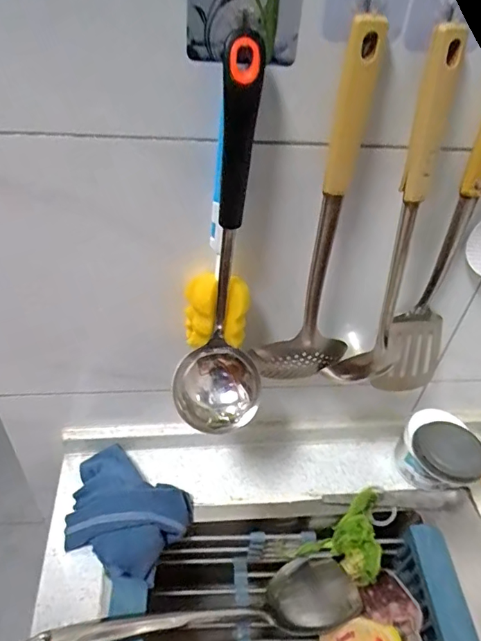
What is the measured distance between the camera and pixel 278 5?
31.5cm

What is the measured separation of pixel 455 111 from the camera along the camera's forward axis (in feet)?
1.208

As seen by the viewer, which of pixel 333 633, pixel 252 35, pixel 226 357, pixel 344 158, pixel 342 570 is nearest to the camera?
pixel 252 35

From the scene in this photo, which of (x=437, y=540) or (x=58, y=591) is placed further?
(x=437, y=540)

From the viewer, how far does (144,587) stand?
0.510m

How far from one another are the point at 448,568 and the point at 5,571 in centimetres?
126.3

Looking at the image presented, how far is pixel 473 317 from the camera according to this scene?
54.8 centimetres

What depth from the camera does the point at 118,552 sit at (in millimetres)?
503

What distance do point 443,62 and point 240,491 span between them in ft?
1.614

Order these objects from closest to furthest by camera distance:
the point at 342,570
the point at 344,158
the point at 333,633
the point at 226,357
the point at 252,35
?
the point at 252,35, the point at 344,158, the point at 226,357, the point at 333,633, the point at 342,570

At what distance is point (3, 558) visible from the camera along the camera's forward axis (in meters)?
1.361

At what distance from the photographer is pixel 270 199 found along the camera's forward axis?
0.426 m

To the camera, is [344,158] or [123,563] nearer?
[344,158]

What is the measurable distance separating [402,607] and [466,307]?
1.150 ft

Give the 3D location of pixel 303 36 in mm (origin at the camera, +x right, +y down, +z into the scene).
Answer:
(44, -195, 335)

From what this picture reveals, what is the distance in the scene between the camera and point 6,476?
5.311 feet

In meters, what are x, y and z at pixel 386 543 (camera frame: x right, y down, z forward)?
(0.180, 0.275, 0.603)

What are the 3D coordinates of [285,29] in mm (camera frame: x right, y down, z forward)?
(30, -193, 324)

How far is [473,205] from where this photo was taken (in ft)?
1.392

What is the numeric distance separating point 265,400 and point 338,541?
18.2 centimetres

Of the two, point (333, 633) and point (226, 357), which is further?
point (333, 633)

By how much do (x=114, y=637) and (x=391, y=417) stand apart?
41.1 cm

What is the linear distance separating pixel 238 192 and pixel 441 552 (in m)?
0.480
